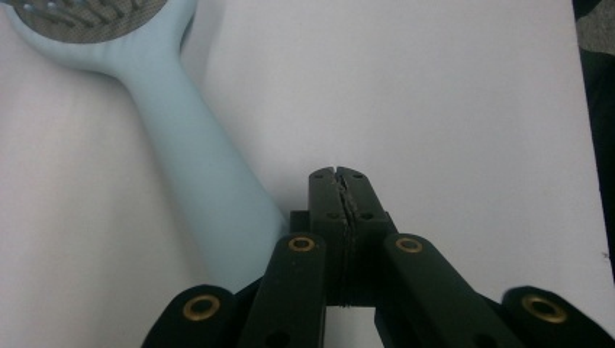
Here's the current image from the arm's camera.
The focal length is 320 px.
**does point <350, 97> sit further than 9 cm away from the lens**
yes

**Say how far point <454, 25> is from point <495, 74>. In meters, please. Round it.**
about 0.03 m

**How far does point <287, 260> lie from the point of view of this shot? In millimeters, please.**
about 65 mm

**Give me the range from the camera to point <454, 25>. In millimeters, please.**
about 140 mm

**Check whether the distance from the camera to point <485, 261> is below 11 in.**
yes

